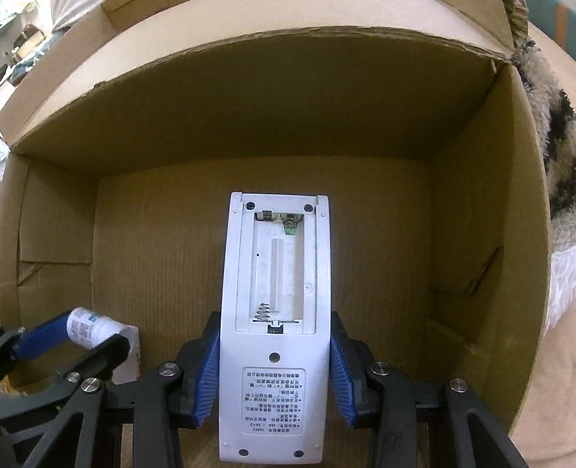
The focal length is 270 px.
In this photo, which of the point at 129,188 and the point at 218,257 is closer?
the point at 218,257

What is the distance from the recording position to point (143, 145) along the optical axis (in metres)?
0.14

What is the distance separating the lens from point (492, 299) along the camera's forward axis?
74mm

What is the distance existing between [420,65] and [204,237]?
0.15m

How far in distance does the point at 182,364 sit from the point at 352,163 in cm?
14.0

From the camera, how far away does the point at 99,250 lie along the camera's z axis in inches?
7.54

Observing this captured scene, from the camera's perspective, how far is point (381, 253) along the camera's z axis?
14.9 centimetres

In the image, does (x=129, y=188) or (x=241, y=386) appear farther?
(x=129, y=188)

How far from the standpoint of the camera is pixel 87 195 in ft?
0.61

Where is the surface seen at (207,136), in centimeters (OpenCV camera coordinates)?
(-4.4, -5.4, 13.5)

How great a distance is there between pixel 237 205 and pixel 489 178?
10.5cm

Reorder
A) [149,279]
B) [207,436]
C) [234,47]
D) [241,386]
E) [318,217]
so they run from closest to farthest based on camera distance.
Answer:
[234,47], [241,386], [318,217], [207,436], [149,279]

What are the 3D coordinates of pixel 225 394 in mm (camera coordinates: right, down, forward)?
(-24, 62, 88)

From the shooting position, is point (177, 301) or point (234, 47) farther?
point (177, 301)

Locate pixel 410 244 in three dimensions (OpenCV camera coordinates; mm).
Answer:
(72, 5, 146)

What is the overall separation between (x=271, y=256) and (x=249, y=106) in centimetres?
6.5

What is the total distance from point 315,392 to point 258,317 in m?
0.04

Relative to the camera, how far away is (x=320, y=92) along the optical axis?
93mm

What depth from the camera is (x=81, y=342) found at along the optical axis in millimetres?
122

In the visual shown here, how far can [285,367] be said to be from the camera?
0.303 feet

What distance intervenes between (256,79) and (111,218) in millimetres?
180

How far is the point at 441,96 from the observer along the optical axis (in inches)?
3.16

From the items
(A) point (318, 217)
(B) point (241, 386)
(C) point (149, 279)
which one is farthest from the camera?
(C) point (149, 279)
